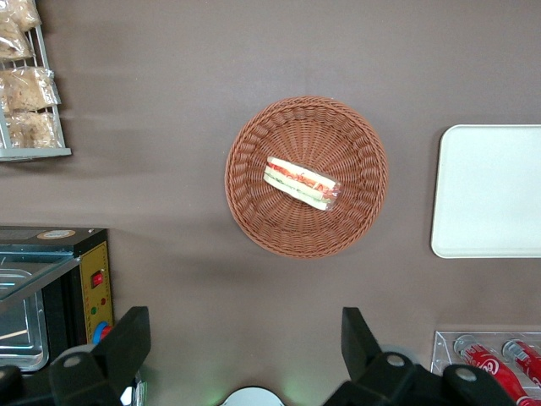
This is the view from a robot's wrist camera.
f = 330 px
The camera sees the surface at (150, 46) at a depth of 59.4 cm.
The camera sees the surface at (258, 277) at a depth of 68.3 cm.
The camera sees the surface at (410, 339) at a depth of 71.3 cm.
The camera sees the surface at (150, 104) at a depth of 61.4 cm.
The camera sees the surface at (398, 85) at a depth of 60.9 cm.
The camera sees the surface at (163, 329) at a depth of 70.6 cm.
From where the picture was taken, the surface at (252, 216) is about 62.9 cm away.
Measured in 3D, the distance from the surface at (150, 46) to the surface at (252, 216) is 36.4 cm.
